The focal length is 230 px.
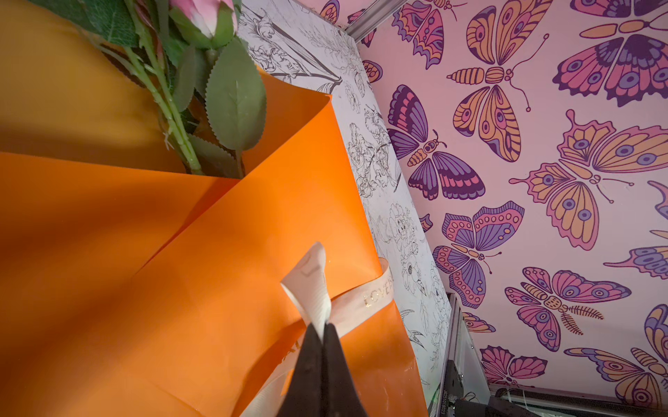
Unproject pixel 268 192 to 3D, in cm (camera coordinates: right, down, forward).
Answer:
(-3.4, -0.7, 15.1)

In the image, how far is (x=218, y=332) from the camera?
13.2cm

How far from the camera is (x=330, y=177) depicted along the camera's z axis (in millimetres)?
177

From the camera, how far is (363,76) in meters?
0.573

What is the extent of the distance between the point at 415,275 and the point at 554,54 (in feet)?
1.587

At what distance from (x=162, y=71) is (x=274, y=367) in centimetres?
19.6

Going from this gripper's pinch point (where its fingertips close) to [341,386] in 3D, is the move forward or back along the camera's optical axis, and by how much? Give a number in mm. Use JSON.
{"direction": "back", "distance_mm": 32}

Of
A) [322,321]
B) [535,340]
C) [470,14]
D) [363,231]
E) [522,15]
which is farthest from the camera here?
[535,340]

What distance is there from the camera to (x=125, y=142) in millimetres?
157

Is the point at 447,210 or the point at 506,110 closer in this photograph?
the point at 506,110

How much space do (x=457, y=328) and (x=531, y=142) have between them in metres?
0.452

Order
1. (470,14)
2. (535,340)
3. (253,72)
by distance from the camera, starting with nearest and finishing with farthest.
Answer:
(253,72)
(470,14)
(535,340)

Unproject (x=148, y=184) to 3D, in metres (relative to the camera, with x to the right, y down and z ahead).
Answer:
(-0.090, -0.009, 0.123)

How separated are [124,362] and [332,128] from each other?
173 mm

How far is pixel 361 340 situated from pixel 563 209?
1.926 feet

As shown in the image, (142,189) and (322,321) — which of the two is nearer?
(322,321)

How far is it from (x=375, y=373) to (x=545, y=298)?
0.617 meters

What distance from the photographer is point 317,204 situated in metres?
0.170

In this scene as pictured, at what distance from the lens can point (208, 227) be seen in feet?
0.440

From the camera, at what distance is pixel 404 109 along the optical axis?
62.0 centimetres

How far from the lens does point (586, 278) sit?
1.680 feet

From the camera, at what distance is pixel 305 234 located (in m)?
0.165

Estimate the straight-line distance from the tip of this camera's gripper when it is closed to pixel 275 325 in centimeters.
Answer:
6.9

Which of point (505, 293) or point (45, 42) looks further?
point (505, 293)

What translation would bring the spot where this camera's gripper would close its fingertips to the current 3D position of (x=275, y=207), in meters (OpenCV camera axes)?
(-0.029, -0.049, 0.059)

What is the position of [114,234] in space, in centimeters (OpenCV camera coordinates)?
(-9.7, 1.4, 11.0)

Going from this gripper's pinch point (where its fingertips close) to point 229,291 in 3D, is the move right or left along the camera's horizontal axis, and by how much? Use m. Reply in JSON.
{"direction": "left", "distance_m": 0.053}
